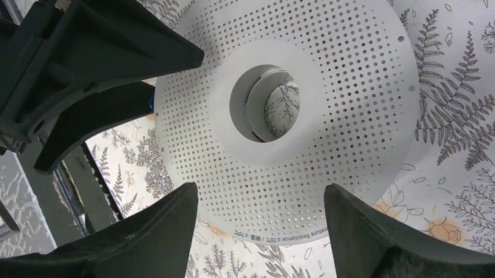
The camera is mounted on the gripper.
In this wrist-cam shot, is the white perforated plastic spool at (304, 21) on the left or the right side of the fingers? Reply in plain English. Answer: The white perforated plastic spool at (304, 21)? right.
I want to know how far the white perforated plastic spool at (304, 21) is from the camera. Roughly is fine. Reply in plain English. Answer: Roughly 211 mm from the viewpoint.
